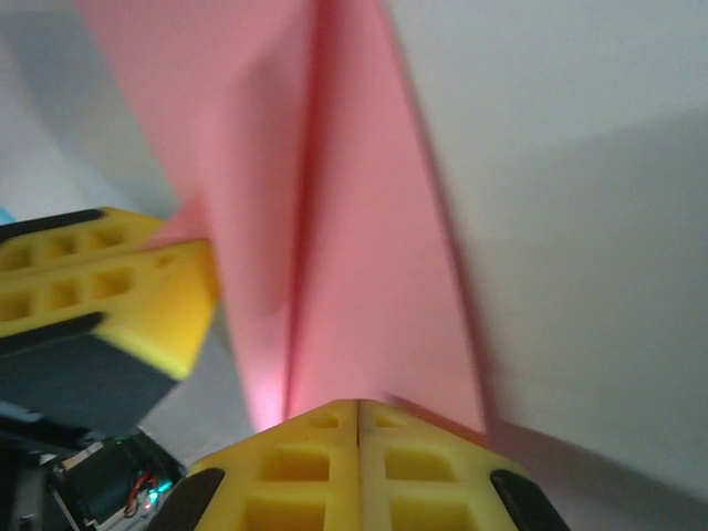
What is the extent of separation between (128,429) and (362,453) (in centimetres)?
10.4

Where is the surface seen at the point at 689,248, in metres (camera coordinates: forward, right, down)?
(0.053, 0.041, -0.002)

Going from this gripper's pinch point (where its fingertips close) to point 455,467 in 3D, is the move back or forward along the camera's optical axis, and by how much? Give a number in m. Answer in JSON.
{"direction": "back", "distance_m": 0.027}

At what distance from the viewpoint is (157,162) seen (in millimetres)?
144

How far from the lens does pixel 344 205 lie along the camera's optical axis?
9.1cm

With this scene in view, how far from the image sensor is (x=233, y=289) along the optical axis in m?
0.124

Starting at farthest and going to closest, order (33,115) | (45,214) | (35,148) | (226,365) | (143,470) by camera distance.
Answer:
(143,470)
(45,214)
(35,148)
(33,115)
(226,365)

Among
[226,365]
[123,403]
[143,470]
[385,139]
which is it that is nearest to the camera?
[385,139]

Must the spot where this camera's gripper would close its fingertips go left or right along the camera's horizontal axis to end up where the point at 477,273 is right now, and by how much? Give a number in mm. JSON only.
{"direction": "right", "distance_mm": 21}

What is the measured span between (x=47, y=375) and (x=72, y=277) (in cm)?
2.6

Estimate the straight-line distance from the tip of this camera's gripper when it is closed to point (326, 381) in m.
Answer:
0.031

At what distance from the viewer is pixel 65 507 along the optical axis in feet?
1.278

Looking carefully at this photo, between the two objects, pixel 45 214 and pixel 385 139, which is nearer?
pixel 385 139

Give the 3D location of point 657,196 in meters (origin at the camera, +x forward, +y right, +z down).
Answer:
(0.053, 0.037, -0.008)

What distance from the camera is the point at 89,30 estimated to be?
0.452ft

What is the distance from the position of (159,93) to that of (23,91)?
145 millimetres

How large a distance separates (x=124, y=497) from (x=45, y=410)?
377 millimetres

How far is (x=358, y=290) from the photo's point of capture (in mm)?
99

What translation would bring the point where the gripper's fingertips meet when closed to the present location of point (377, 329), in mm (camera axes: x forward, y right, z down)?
(5, 5, -19)

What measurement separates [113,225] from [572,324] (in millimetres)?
128

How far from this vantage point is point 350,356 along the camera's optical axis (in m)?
0.111

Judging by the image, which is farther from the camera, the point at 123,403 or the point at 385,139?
the point at 123,403

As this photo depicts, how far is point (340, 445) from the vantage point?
0.232ft

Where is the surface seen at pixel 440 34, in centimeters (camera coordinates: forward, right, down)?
(6.2, 1.3, -3.3)

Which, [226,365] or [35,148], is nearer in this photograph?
[226,365]

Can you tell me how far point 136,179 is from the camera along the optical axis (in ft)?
0.533

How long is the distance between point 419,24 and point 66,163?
8.53 inches
